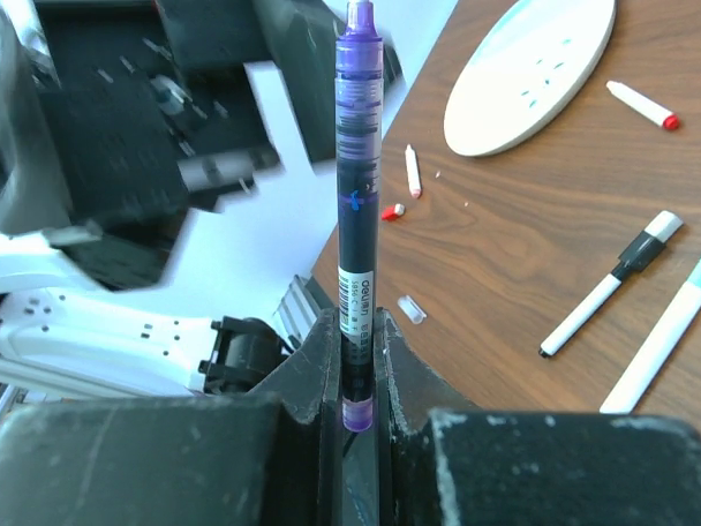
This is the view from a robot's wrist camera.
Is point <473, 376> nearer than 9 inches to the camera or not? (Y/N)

N

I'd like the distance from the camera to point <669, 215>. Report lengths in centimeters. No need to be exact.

26 centimeters

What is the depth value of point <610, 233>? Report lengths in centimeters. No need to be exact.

31 centimeters

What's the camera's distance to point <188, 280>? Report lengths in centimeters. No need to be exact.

75 centimeters

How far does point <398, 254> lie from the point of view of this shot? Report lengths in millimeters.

546 millimeters

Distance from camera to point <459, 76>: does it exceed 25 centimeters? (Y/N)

Y

